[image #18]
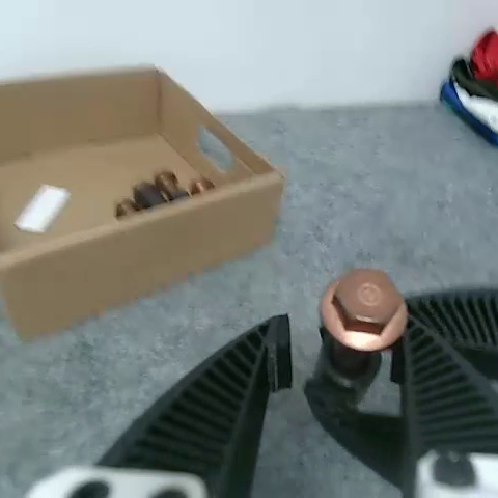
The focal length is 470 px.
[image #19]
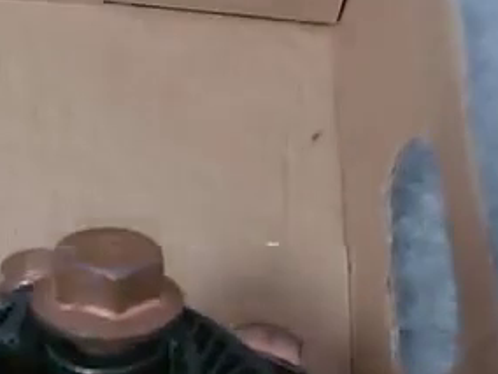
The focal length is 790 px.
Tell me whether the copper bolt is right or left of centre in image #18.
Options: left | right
right
